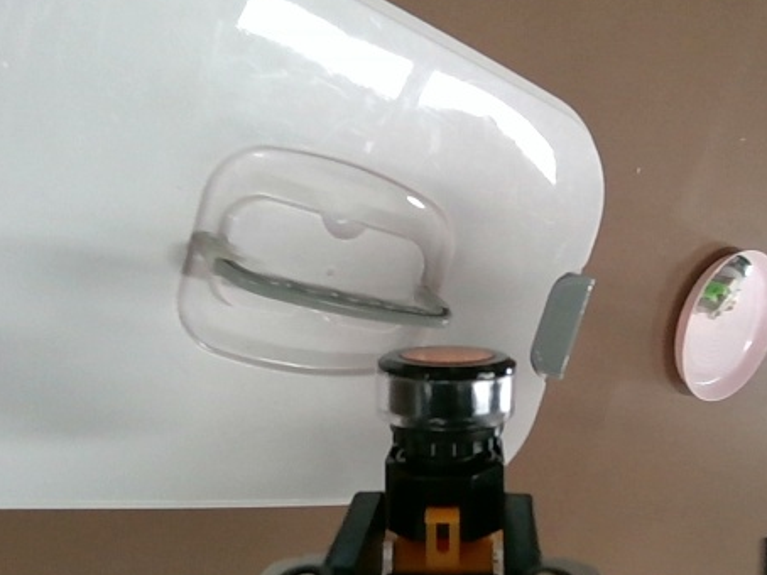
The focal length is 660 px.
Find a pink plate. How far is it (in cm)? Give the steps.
Position in the image: (732, 337)
Edges: (698, 398), (757, 250)
Size in pixels = sqrt((757 - 698)**2 + (398 - 250)**2) = 159 px
True size ~ 18.2 cm
Distance from the camera = focal length * true size / size in pixels = 660 * 18.2 / 159 = 75.5 cm
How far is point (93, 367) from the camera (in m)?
0.247
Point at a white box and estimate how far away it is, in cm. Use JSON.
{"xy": [105, 232], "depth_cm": 23.8}
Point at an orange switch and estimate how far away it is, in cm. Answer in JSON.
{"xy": [443, 401], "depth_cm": 13.7}
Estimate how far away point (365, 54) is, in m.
0.277
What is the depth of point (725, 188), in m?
0.703
